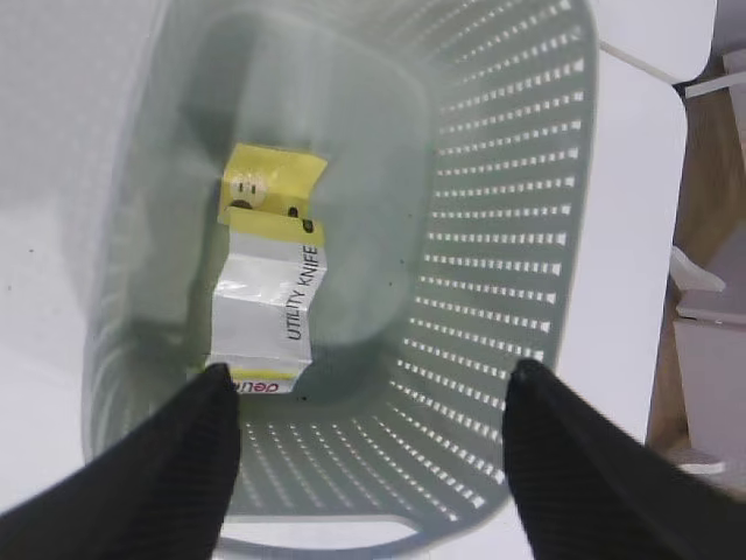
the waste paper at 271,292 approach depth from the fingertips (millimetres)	98
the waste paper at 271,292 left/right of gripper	left
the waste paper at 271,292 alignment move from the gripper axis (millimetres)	left 37, down 30
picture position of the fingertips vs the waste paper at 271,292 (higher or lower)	lower
